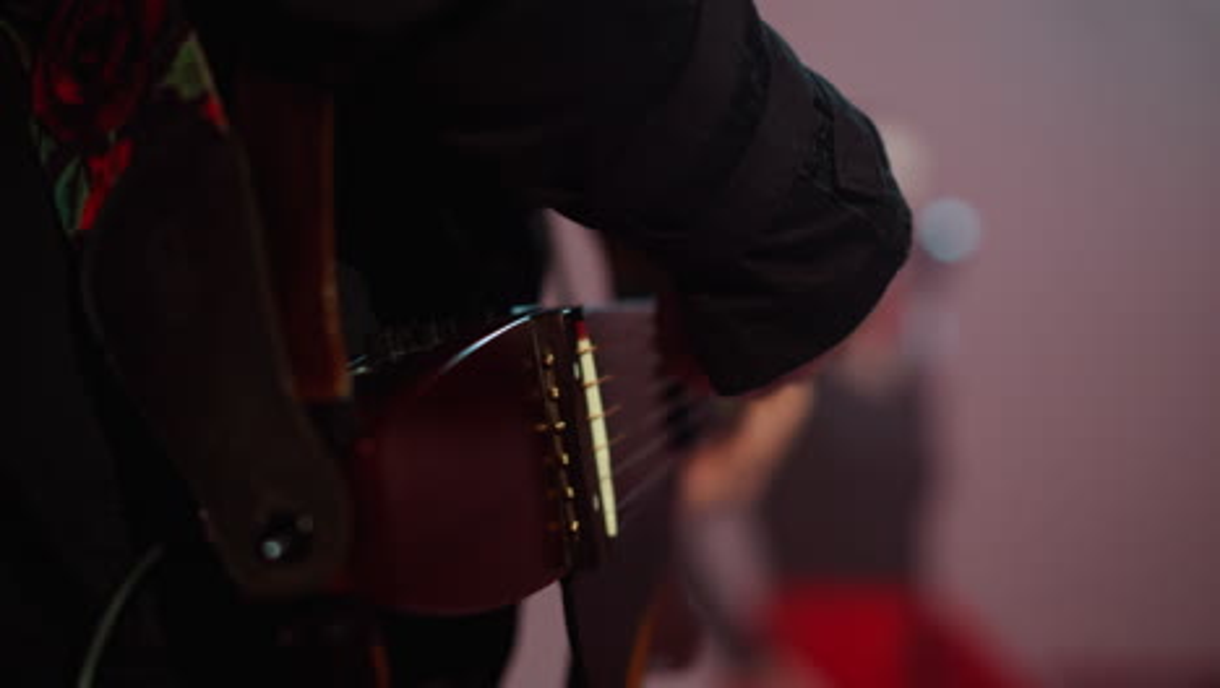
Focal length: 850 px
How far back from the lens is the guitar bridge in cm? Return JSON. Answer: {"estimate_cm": 28.6}
